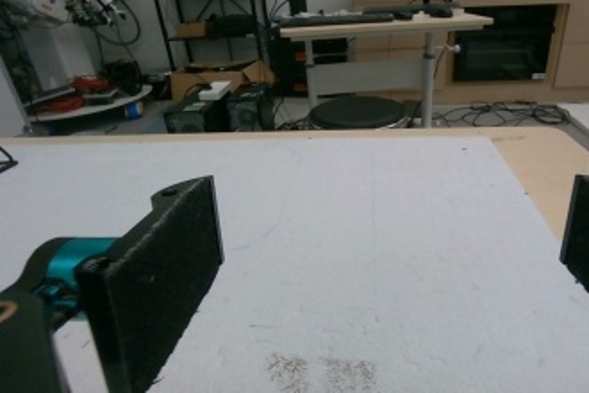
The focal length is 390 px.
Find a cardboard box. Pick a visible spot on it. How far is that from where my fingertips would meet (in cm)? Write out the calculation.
Where the fingertips would meet: pixel (380, 207), depth ≈ 11.2 cm
Cardboard box: pixel (245, 72), depth ≈ 252.9 cm
Ahead = object depth - fingertip depth = 252.9 - 11.2 = 241.7 cm
Right of the fingertips ≈ -68.9 cm
Down from the fingertips ≈ -70.4 cm
Straight-line distance = √(ahead² + right² + down²) = √(241.7² + (-68.9)² + (-70.4)²) = 261.0 cm
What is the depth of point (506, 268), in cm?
23.7
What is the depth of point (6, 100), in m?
1.926
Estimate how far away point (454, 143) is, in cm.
41.4
